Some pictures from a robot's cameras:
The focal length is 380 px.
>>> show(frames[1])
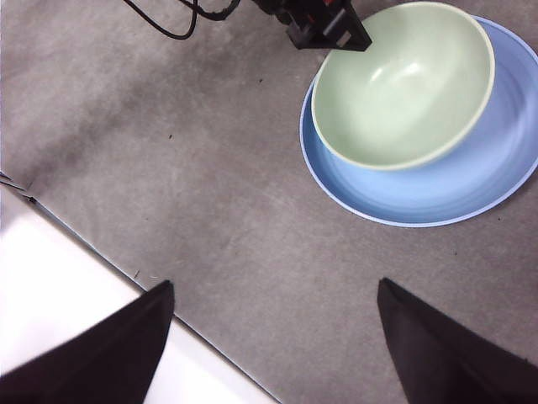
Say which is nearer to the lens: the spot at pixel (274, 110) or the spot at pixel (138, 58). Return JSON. {"value": "spot at pixel (274, 110)"}
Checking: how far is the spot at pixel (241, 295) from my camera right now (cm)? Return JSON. {"value_cm": 35.4}
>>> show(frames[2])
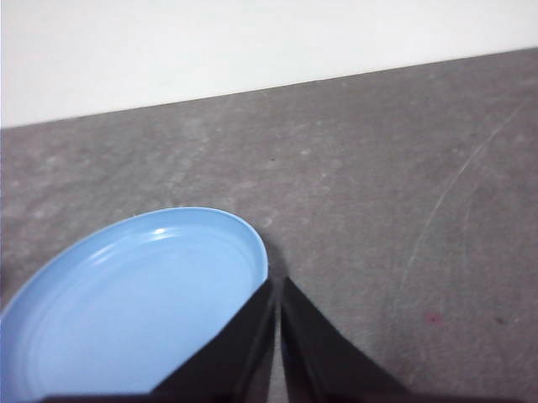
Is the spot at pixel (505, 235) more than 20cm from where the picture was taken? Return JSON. {"value": true}
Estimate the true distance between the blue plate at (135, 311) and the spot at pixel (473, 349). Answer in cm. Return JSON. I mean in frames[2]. {"value_cm": 23.2}
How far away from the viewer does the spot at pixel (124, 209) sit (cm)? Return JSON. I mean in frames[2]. {"value_cm": 42.8}
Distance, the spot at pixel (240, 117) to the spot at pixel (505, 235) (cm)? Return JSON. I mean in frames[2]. {"value_cm": 42.2}
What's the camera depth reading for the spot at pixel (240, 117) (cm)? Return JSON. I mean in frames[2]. {"value_cm": 60.3}
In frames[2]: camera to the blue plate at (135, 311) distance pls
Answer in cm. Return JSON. {"value_cm": 29.2}
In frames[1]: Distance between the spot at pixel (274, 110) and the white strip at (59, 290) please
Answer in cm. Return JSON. {"value_cm": 31.2}
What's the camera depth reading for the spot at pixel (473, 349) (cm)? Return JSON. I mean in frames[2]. {"value_cm": 21.8}
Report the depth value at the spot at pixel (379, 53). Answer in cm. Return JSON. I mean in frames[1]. {"value_cm": 34.4}
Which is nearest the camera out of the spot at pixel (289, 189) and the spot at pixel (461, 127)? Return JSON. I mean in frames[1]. {"value": "spot at pixel (461, 127)"}
